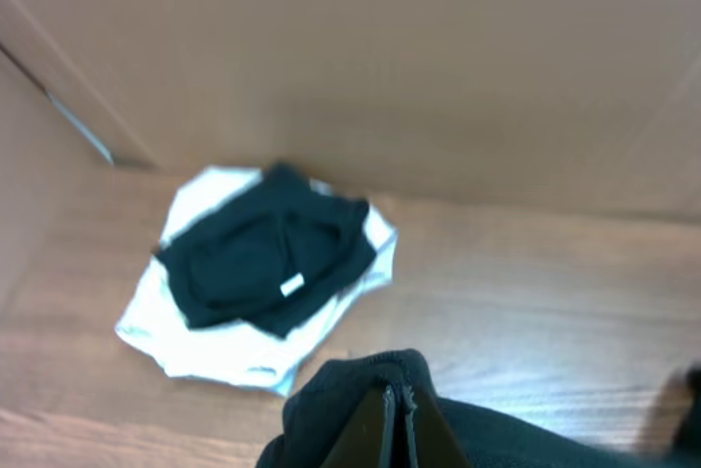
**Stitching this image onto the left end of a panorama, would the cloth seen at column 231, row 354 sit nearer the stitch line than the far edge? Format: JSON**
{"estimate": "no"}

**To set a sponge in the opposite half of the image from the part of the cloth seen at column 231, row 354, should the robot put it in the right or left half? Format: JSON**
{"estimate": "right"}

